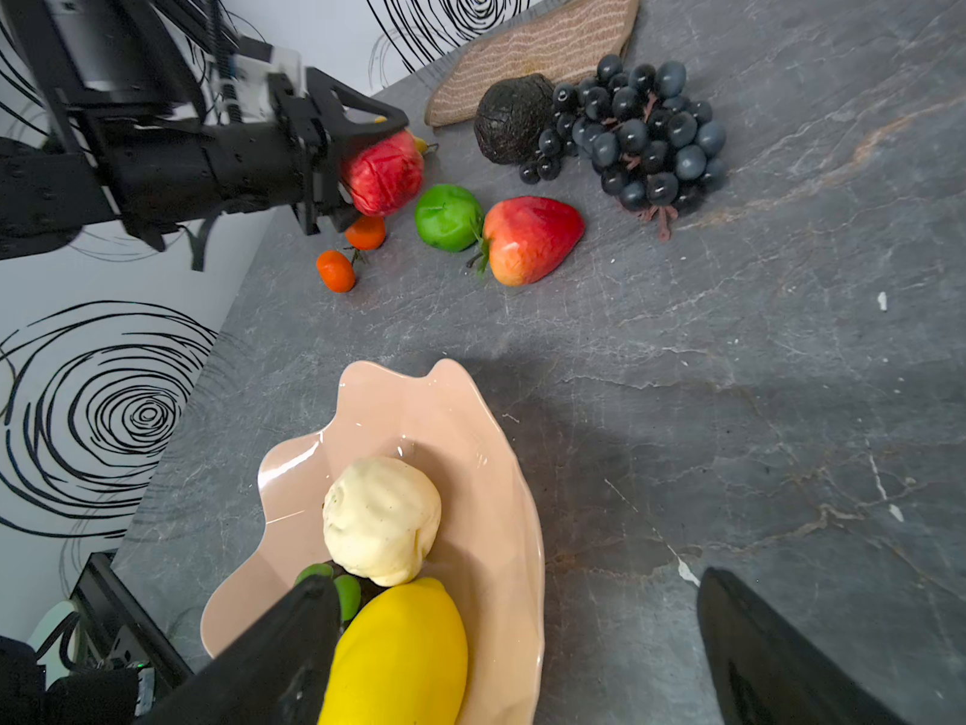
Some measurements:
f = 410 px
Would it be wrong to deny that the dark round fruit at x=672, y=71 is to the right of the yellow lemon at x=403, y=655, from the camera's perspective? yes
A list of the two items meant to run from left to right was accidentally written right to left. Which item heads that mistaken list, the yellow lemon at x=403, y=655 or the dark round fruit at x=672, y=71? the dark round fruit
